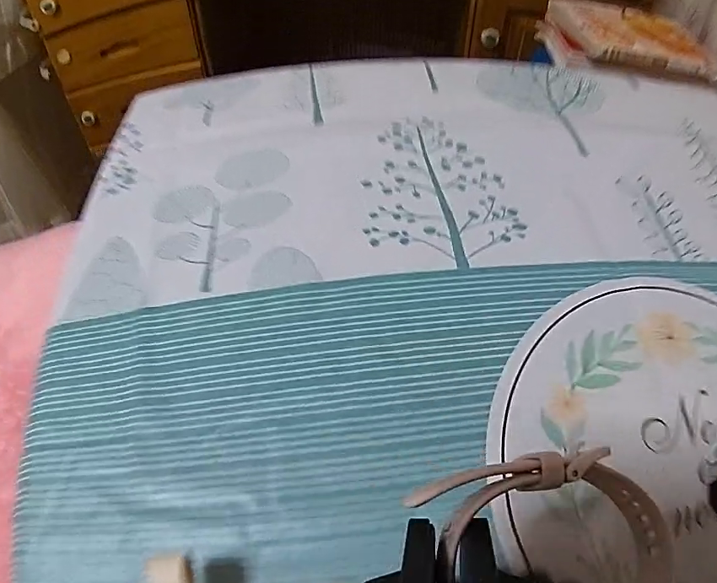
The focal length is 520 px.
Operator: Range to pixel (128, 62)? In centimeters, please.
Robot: 90.1 cm
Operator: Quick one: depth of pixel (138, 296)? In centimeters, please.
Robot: 25.7 cm
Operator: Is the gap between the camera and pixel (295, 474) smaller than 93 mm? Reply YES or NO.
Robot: NO
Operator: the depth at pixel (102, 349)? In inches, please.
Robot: 9.5 in
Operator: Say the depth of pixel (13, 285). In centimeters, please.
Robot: 44.5 cm
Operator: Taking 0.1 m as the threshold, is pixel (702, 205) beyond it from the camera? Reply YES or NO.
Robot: YES
